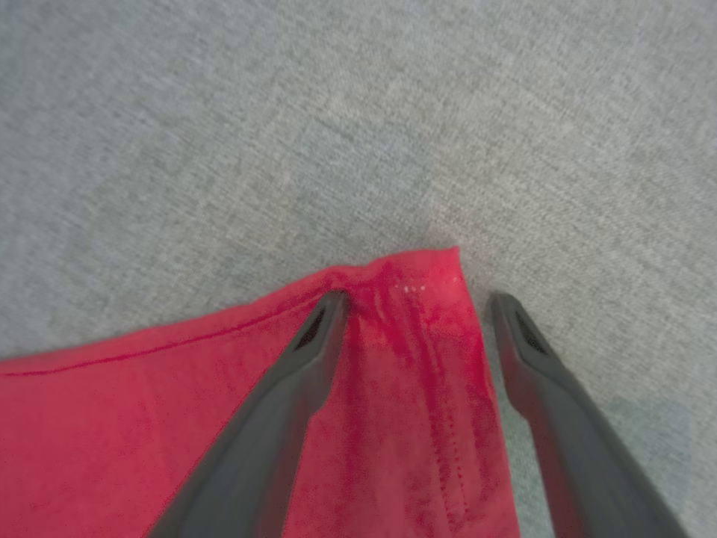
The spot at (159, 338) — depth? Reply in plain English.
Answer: Approximately 4.2 inches.
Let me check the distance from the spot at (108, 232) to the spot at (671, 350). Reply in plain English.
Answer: Just about 6.1 inches.
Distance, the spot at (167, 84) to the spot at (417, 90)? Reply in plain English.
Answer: Best guess: 2.5 inches.
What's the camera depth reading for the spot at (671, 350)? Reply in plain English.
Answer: 3.5 inches, roughly.
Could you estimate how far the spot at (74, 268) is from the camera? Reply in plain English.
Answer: About 4.3 inches from the camera.
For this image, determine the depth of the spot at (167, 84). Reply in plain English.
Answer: 3.9 inches or so.
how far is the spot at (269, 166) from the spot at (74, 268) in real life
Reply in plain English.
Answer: I get 2.4 inches.
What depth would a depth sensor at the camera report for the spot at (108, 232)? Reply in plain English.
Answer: Estimated at 4.2 inches.
